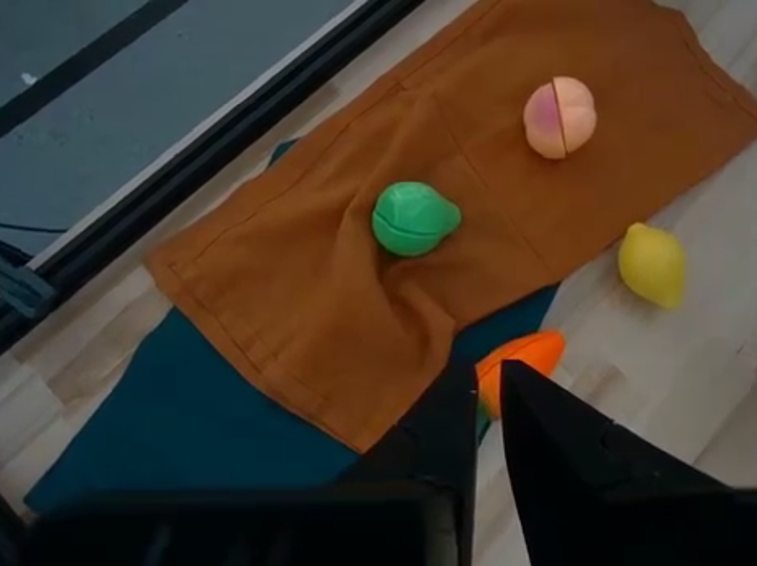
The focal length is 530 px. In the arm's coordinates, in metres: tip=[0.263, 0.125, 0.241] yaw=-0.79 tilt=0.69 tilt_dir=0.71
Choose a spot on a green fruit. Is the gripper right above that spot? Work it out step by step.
Green fruit: pixel (414, 213)
Where the gripper would land: (438, 455)
Offset right in the picture: about -0.018 m
Offset up in the picture: about 0.148 m
Picture right, in the arm's axes = (cos(yaw), sin(yaw)) = (cos(-0.79), sin(-0.79)) = (0.704, -0.710)
Picture up, in the arm's axes = (-sin(yaw), cos(yaw)) = (0.710, 0.704)
Move = offset right * picture right + offset up * picture up = -0.018 * (0.704, -0.710) + 0.148 * (0.710, 0.704) = (0.092, 0.117) m
Target = tip + move = (0.263, 0.125) + (0.092, 0.117) = (0.355, 0.242) m
Length of the move = sqrt(0.092^2 + 0.117^2) = 0.149 m
Lined up (within 0.02 m)? 0.149 >= 0.02, so no
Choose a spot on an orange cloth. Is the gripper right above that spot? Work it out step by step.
Orange cloth: pixel (328, 316)
Where the gripper would land: (438, 455)
Offset right in the picture: about -0.073 m
Offset up in the picture: about 0.085 m
Picture right, in the arm's axes = (cos(yaw), sin(yaw)) = (cos(-0.79), sin(-0.79)) = (0.704, -0.710)
Picture up, in the arm's axes = (-sin(yaw), cos(yaw)) = (0.710, 0.704)
Move = offset right * picture right + offset up * picture up = -0.073 * (0.704, -0.710) + 0.085 * (0.710, 0.704) = (0.009, 0.112) m
Target = tip + move = (0.263, 0.125) + (0.009, 0.112) = (0.272, 0.237) m
Length of the move = sqrt(0.009^2 + 0.112^2) = 0.112 m
Lined up (within 0.02 m)? 0.112 >= 0.02, so no
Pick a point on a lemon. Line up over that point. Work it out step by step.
Lemon: pixel (653, 251)
Where the gripper would land: (438, 455)
Offset right in the picture: about 0.142 m
Offset up in the picture: about 0.128 m
Picture right, in the arm's axes = (cos(yaw), sin(yaw)) = (cos(-0.79), sin(-0.79)) = (0.704, -0.710)
Picture up, in the arm's axes = (-sin(yaw), cos(yaw)) = (0.710, 0.704)
Move = offset right * picture right + offset up * picture up = 0.142 * (0.704, -0.710) + 0.128 * (0.710, 0.704) = (0.191, -0.011) m
Target = tip + move = (0.263, 0.125) + (0.191, -0.011) = (0.454, 0.114) m
Length of the move = sqrt(0.191^2 + (-0.011)^2) = 0.191 m
Already lined up (within 0.02 m)? 0.191 >= 0.02, so no
